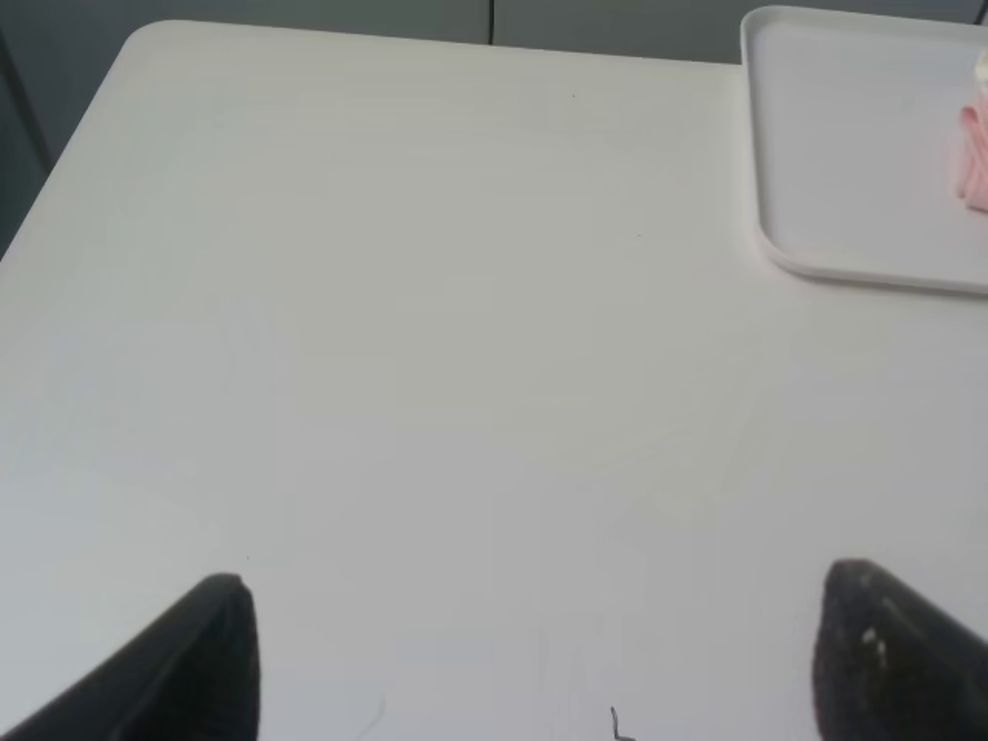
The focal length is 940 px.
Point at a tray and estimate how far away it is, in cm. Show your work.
Location: (856, 96)
Edge pixels: (754, 149), (959, 149)
Span in the image = 959 - 754 = 205 px
Actual span ≈ 13.7 cm
Distance from the camera = focal length · actual span / span in the image = 940 · 13.7 / 205 = 62.8 cm
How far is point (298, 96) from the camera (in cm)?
60.9
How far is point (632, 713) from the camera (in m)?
0.37
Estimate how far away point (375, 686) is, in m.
0.37
